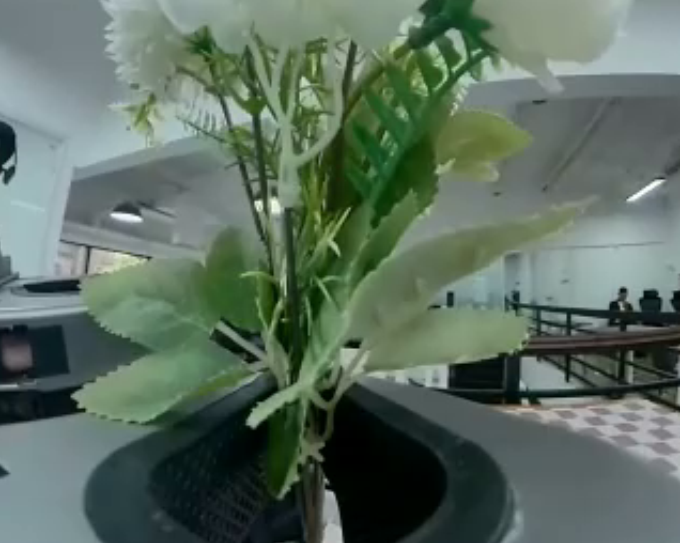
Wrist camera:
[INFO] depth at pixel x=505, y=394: 1279 millimetres
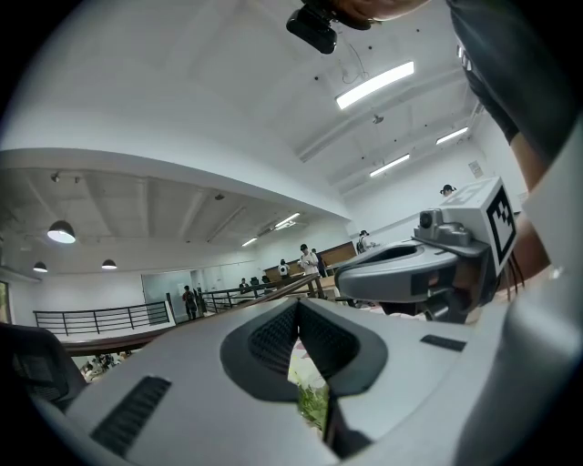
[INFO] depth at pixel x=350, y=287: 106 millimetres
